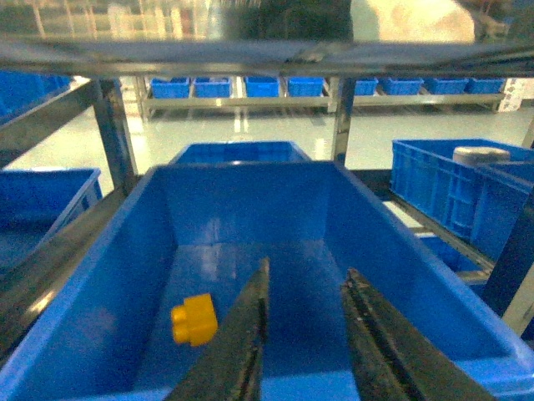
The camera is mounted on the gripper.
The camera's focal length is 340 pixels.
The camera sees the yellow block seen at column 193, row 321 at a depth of 44.3 cm.
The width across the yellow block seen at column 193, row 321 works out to 5.8 cm.
